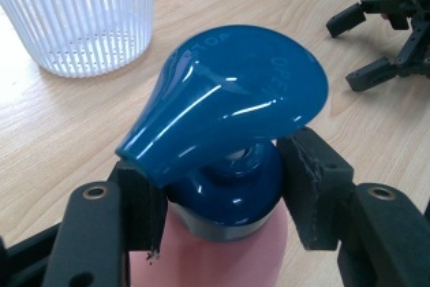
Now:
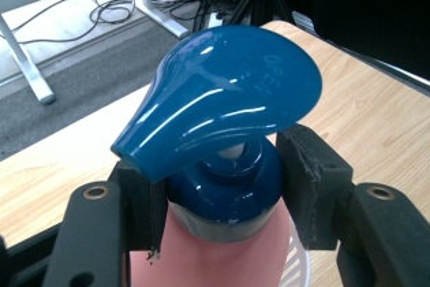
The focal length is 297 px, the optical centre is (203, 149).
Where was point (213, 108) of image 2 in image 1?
moved
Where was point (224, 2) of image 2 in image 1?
out of view
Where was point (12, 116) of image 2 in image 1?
out of view
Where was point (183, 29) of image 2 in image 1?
out of view
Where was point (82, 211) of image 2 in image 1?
on the gripper
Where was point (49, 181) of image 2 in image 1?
out of view
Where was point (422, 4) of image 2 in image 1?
out of view
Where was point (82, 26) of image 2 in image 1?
out of view
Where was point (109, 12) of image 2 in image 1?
out of view
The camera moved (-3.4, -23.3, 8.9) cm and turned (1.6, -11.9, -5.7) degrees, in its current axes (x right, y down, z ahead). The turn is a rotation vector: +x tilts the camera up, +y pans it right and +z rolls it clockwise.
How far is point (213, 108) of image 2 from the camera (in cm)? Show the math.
In image 1: it moved, so can't triangulate
Depth by eye ≈ 6.3 cm
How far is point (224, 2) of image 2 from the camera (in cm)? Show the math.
In image 1: out of view, so can't triangulate
Depth by eye ≈ 164.2 cm
